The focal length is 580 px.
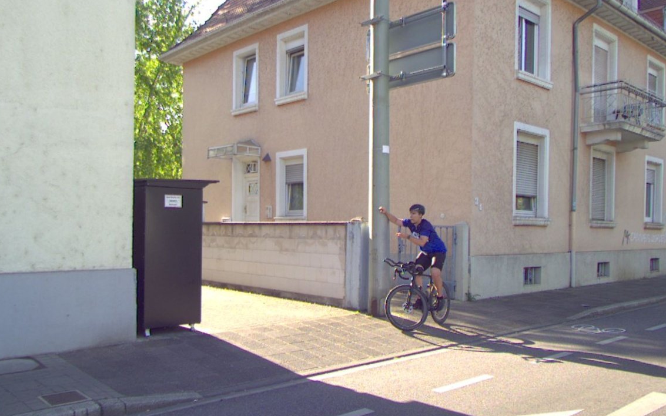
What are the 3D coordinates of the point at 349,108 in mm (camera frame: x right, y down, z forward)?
(385, -2416, 14971)

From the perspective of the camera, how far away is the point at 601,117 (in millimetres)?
15853

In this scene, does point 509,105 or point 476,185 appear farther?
point 509,105

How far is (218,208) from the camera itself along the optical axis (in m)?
19.1

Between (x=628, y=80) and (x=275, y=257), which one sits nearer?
(x=275, y=257)

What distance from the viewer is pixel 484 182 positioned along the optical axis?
41.8 feet

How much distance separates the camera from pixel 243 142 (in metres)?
17.0

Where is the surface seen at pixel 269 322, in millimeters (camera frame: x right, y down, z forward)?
(-938, 1605, 8419)

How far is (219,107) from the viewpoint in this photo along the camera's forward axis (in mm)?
19084

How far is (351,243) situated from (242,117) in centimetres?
927

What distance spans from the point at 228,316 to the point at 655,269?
16.4 meters

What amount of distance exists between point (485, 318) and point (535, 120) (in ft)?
19.9

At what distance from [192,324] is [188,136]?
44.8ft

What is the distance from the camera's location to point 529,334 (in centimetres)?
898

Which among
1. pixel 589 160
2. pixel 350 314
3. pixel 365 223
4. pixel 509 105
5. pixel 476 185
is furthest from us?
pixel 589 160

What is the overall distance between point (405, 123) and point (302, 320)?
6.51 meters

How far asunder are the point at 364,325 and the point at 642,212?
45.8 feet

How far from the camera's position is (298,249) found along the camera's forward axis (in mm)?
11078

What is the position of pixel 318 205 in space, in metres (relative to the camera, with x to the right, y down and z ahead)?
(-0.40, -0.05, 15.66)

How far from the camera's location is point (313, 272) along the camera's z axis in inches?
424

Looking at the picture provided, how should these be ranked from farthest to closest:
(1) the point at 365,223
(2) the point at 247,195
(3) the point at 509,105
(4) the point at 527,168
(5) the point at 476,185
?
(2) the point at 247,195, (4) the point at 527,168, (3) the point at 509,105, (5) the point at 476,185, (1) the point at 365,223

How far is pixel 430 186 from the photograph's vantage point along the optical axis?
13.2 metres
